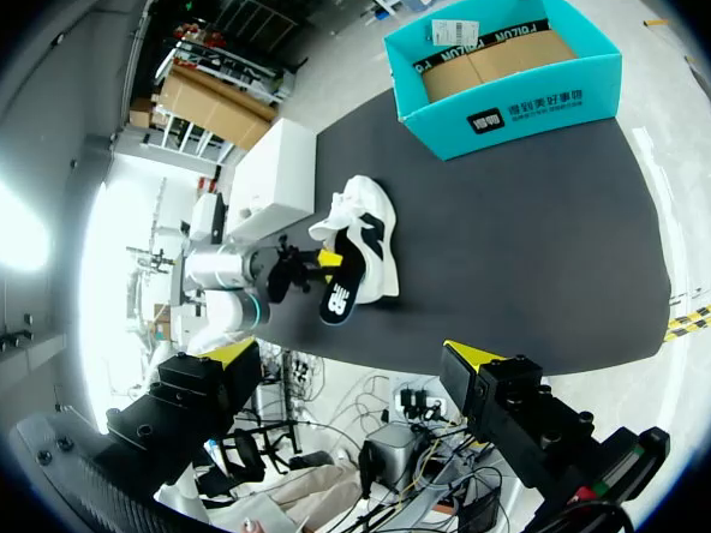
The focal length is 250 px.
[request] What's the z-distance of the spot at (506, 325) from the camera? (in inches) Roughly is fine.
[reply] 14 in
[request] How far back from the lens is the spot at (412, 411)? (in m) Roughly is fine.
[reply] 1.06 m
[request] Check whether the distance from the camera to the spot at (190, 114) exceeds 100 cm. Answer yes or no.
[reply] yes
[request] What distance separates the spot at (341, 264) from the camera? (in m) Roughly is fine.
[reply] 0.46 m
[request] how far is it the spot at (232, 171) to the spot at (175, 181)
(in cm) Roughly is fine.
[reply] 145 cm
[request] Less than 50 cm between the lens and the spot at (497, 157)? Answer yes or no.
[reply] yes
